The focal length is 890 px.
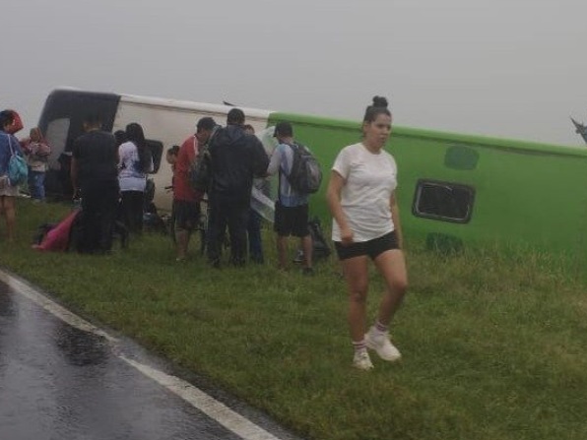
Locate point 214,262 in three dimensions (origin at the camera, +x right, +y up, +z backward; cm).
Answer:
(-91, -49, -1023)

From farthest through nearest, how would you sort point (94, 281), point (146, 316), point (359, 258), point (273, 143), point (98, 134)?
point (273, 143)
point (98, 134)
point (94, 281)
point (146, 316)
point (359, 258)

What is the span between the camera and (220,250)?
10290 mm

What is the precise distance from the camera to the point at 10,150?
1154cm

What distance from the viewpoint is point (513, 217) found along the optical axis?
493 inches

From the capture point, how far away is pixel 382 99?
24.5 ft

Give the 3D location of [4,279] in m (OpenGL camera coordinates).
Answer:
(-2.98, -0.61, -9.19)

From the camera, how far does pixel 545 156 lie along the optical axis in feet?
40.7

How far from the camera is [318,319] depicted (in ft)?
25.3

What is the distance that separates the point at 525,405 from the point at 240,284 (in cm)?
420

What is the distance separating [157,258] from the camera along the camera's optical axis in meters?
11.0

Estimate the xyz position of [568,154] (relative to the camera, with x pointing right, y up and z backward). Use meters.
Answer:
(3.77, 0.90, -12.22)

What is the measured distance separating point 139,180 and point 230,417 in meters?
7.59

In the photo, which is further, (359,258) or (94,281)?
(94,281)

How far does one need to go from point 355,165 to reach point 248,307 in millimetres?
2365

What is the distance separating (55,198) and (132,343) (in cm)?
1129

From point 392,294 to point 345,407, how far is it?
1.15 metres

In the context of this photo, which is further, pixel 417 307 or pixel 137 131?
pixel 137 131

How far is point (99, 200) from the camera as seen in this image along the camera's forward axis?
10931 mm

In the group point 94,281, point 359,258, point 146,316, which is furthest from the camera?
point 94,281

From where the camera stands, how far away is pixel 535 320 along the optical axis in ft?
27.4

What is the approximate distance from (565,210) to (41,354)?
26.7 feet

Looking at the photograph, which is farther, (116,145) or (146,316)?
(116,145)
